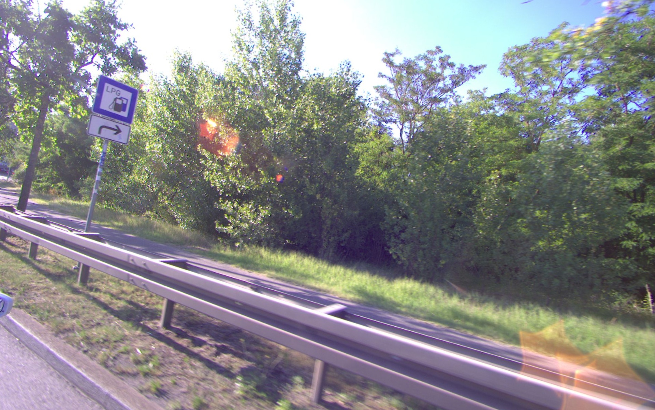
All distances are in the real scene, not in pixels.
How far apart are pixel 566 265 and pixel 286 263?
6544mm

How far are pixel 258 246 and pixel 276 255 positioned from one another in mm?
2526

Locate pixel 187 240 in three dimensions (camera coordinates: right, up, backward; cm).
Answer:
(-477, -84, -1134)

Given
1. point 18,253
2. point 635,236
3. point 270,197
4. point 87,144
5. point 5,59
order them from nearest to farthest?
point 18,253, point 5,59, point 270,197, point 635,236, point 87,144

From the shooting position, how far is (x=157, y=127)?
1310 cm

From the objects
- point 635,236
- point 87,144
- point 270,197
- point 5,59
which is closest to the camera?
point 5,59

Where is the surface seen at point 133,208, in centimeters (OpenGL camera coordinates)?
(-1003, 28, -1728)

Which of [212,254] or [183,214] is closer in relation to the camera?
[212,254]

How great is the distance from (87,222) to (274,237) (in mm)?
8013

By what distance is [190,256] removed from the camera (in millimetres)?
8523

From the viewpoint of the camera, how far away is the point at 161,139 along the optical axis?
14.0 metres

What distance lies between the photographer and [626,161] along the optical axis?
39.3 feet

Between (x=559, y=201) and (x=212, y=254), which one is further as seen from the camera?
(x=212, y=254)

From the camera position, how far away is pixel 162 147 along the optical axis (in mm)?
13644

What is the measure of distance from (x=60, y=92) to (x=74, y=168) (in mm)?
29827

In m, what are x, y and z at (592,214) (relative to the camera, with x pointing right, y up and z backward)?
(6.01, -0.01, -7.68)

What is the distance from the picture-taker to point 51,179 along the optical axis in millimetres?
35168

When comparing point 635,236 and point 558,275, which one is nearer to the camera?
point 558,275

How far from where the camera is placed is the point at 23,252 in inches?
248

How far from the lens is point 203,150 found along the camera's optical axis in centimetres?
1303

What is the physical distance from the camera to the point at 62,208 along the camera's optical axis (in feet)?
59.5

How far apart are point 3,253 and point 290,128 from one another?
666 centimetres

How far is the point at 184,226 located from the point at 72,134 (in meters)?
25.8
